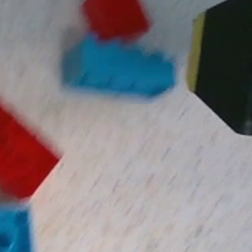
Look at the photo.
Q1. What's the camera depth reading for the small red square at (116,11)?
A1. 0.313 metres

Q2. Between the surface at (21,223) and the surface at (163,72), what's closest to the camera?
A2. the surface at (21,223)

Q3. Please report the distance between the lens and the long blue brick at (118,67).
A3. 0.294 metres

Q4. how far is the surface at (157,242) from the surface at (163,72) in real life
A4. 0.107 metres

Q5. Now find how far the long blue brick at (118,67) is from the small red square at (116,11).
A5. 0.041 metres

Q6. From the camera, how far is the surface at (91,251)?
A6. 0.293 metres

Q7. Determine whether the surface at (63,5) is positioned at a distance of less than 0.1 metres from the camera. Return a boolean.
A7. false

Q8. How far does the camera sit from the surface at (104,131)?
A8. 0.316 metres

